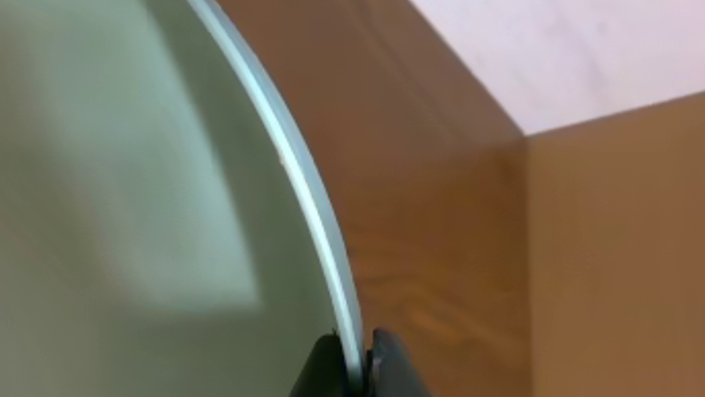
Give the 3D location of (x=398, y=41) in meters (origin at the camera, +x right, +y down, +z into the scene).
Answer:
(0.049, -0.169, 0.703)

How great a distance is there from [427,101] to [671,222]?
1.050 feet

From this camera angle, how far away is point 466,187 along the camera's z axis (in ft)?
2.50

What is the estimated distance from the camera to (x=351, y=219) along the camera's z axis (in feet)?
1.84

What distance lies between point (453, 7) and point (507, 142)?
22.8 centimetres

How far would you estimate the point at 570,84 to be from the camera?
84.9 centimetres

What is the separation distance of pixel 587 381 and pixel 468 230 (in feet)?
0.70

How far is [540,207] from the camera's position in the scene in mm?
886

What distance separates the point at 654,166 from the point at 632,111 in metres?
0.09

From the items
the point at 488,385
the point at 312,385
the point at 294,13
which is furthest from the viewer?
the point at 488,385

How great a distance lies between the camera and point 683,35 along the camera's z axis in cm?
75.8

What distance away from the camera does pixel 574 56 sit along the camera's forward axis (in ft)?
2.64

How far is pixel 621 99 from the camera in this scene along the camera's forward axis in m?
0.86

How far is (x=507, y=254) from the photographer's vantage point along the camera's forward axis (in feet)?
2.69

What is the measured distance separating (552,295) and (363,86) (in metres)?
0.38

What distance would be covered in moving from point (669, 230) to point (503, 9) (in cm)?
31.9

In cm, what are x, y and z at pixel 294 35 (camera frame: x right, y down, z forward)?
(-4.9, -13.7, 54.9)

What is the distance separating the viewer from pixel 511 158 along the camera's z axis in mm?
897

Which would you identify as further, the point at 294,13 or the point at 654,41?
the point at 654,41

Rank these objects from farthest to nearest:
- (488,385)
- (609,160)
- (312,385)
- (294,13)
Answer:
1. (609,160)
2. (488,385)
3. (294,13)
4. (312,385)

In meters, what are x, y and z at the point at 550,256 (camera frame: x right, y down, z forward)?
(0.248, 0.072, 0.846)
